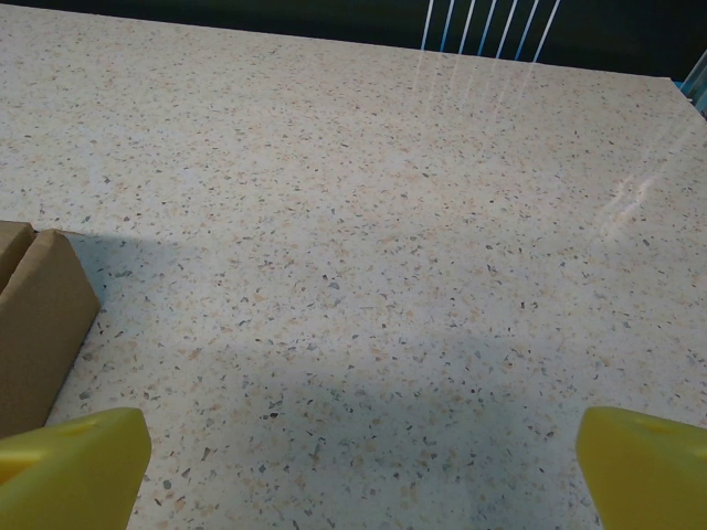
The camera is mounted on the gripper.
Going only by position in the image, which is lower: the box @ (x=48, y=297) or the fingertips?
In the image, the fingertips appear lower than the box @ (x=48, y=297).

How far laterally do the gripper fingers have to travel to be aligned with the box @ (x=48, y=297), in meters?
From here, 0.112 meters to the left.

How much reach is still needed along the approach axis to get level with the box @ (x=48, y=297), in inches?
It's 2.5 inches.

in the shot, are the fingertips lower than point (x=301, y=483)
No.

